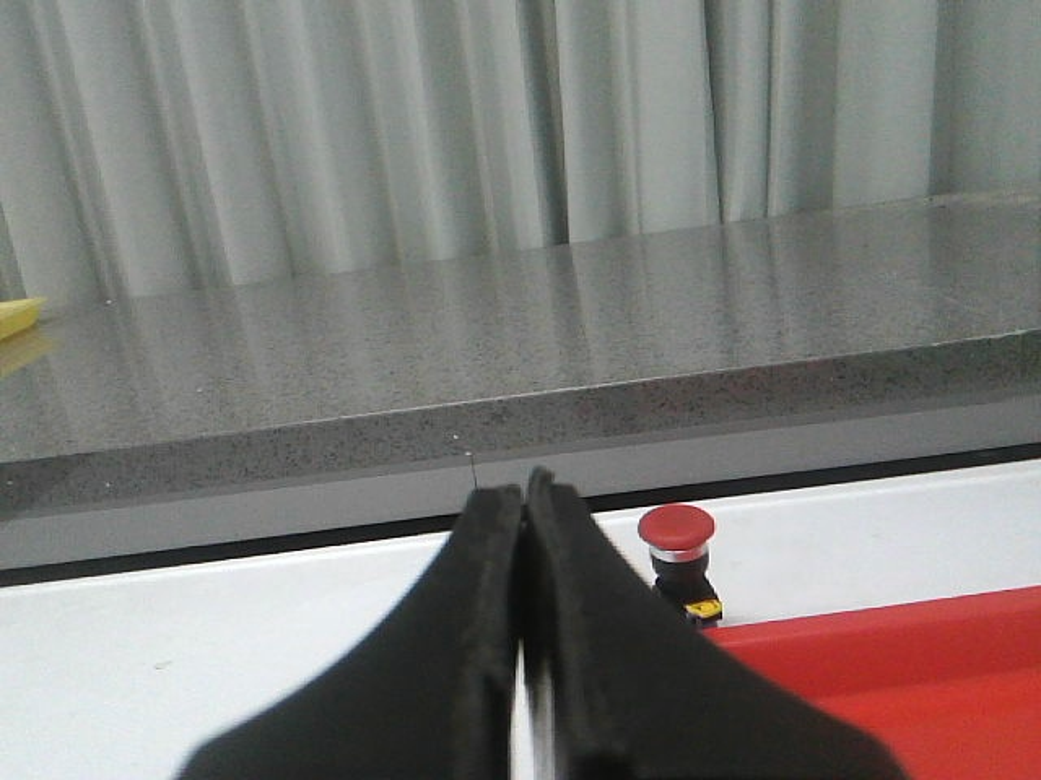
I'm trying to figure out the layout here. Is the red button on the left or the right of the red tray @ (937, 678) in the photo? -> Left
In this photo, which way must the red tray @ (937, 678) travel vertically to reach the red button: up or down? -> Up
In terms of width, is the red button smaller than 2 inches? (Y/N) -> Y
